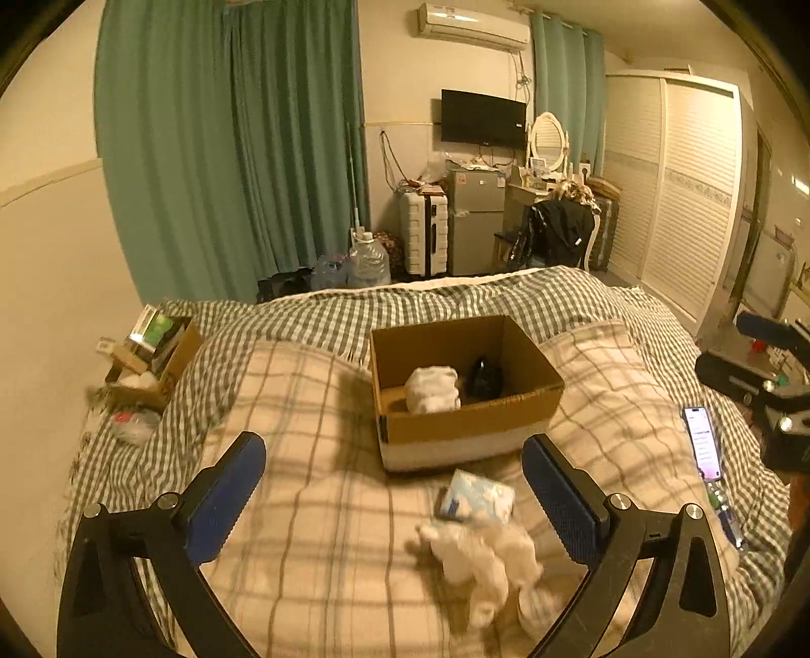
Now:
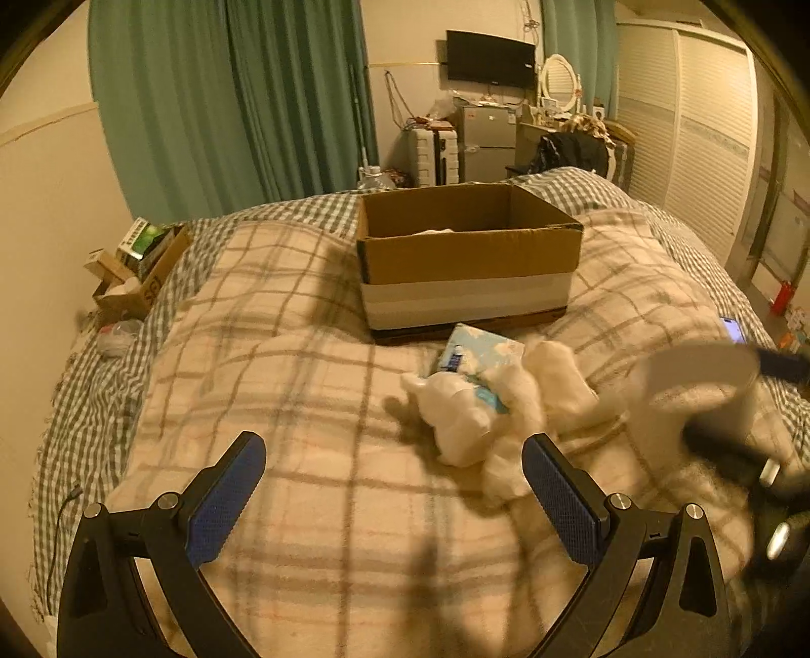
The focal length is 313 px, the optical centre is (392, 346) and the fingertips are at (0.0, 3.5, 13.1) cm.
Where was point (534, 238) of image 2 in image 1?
[522, 403]
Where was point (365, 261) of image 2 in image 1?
[385, 428]
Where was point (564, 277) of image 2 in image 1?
[545, 420]
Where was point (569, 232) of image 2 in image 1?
[552, 394]
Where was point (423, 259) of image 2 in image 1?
[430, 427]
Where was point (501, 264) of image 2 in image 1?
[493, 426]
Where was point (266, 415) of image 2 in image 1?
[322, 559]
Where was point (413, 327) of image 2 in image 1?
[419, 469]
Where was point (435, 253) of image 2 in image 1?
[440, 423]
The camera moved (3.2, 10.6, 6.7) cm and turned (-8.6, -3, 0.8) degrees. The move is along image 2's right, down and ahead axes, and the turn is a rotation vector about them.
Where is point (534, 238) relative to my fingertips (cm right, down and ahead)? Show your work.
Match in image 1: (522, 403)
Lens distortion: too large to triangulate
Estimated depth ≈ 23.9 cm
Right of the camera ≈ 12.3 cm
Down from the camera ≈ -9.4 cm
Offset = (right, down, depth) − fingertips = (12.3, -9.4, 23.9) − (0.0, 3.5, 13.1) = (12.3, -12.9, 10.8) cm
Between the fingers? no
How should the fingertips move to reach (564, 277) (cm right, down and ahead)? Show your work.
Match in image 1: (545, 420)
Lens distortion: too large to triangulate
Estimated depth ≈ 26.9 cm
Right of the camera ≈ 17.0 cm
Down from the camera ≈ -6.9 cm
Offset = (right, down, depth) − fingertips = (17.0, -6.9, 26.9) − (0.0, 3.5, 13.1) = (17.0, -10.4, 13.8) cm
Between the fingers? no
